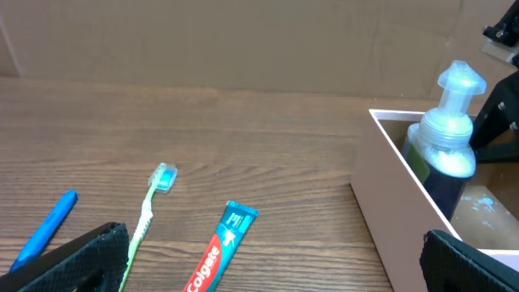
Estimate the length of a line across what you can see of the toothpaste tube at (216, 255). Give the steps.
Physical size ≈ 2.2 cm
Edges: (206, 250), (229, 262)
Size in pixels = sqrt((229 - 206)^2 + (262 - 250)^2) = 26 px
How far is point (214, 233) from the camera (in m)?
0.304
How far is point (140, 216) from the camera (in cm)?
31.4
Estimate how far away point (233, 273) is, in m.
0.268
